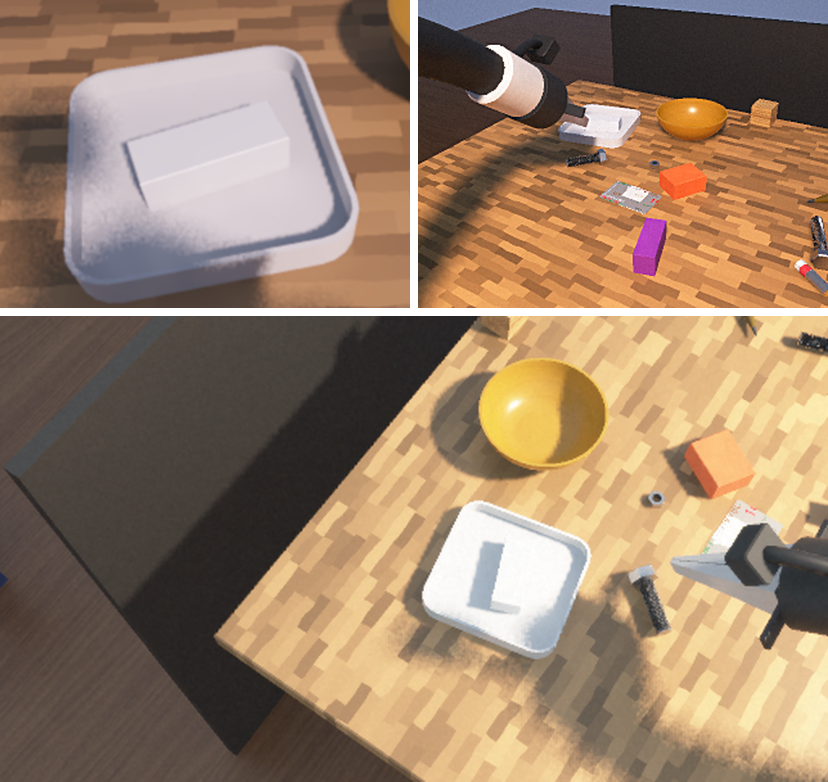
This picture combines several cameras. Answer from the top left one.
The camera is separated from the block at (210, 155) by 25.0 centimetres.
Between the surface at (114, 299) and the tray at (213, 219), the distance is 6.0 centimetres.
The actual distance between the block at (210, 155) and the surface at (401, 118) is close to 11.8 centimetres.
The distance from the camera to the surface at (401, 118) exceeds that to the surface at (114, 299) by 5.5 centimetres.
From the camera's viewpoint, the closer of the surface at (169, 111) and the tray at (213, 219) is the tray at (213, 219).
